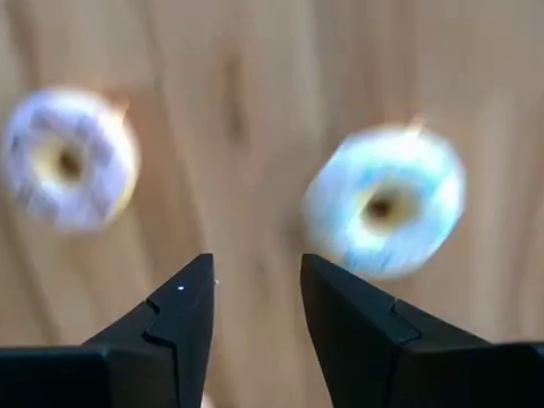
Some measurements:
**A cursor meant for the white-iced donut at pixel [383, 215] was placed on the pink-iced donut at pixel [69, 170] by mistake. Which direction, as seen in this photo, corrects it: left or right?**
right

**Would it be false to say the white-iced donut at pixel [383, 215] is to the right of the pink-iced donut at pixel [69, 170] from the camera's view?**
no

